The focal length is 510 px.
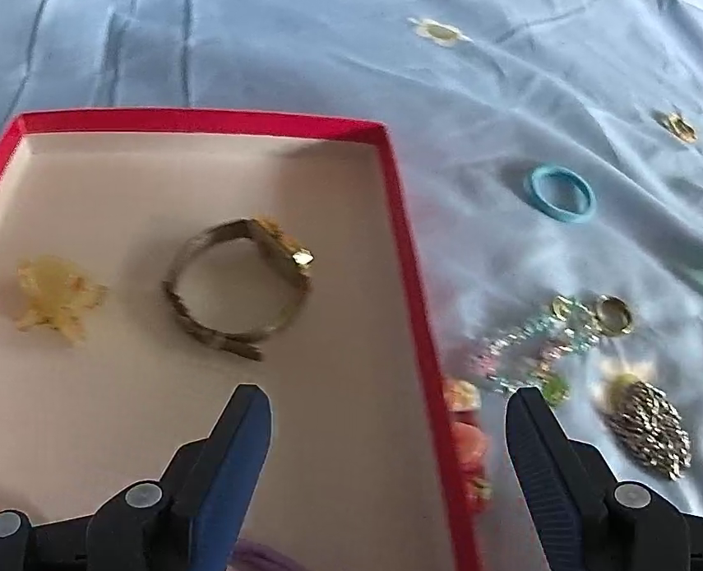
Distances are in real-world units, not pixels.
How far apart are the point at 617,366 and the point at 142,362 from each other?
21.8 centimetres

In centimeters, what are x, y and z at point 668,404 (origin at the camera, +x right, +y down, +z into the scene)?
(15.5, 6.1, 21.1)

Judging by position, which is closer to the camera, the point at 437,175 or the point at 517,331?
the point at 517,331

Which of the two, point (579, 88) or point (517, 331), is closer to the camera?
point (517, 331)

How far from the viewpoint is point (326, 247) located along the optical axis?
24.0 cm

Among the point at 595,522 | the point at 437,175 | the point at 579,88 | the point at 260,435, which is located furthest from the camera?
the point at 579,88

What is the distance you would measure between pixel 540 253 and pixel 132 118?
231 millimetres

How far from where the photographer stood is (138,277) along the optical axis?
0.706 ft

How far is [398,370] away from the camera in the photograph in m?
0.20

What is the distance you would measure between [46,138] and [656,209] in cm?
36.6

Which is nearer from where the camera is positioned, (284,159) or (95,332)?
(95,332)

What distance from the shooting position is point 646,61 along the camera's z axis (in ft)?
1.36

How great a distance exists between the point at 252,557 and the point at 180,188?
17.9cm

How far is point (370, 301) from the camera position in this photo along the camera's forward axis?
225 mm

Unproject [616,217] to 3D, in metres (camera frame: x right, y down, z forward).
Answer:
(0.160, -0.040, 0.276)

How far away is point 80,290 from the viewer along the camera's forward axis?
0.585 feet

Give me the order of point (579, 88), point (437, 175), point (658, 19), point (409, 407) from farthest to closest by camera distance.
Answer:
point (658, 19) > point (579, 88) > point (437, 175) > point (409, 407)

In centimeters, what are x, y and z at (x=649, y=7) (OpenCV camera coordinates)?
(32.6, -30.7, 42.8)

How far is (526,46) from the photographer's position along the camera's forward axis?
378 millimetres

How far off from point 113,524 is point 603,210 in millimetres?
294

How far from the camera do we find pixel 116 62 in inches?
12.52

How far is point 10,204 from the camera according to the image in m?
0.22

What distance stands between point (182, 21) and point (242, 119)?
0.504ft
